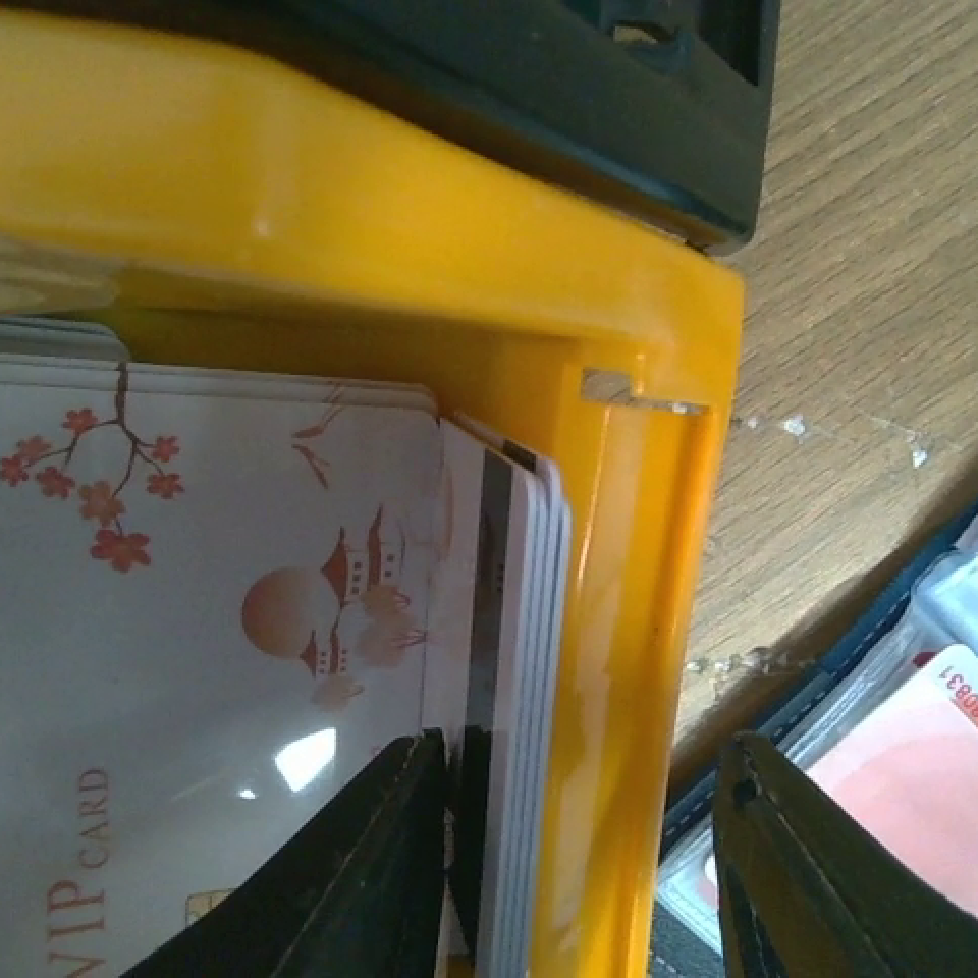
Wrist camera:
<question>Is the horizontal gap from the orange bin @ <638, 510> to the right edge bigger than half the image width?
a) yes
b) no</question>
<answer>b)</answer>
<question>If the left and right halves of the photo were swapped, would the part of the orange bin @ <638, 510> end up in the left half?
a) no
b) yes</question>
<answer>b)</answer>
